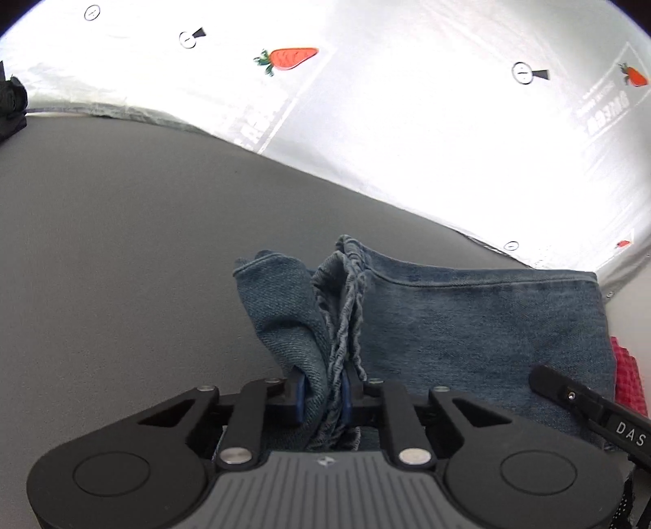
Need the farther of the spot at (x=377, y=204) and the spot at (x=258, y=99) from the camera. The spot at (x=377, y=204).
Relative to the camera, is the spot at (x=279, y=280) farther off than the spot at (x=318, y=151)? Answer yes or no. No.
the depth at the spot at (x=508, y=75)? ~23.9 cm.
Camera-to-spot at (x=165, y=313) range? ~22.0 cm.
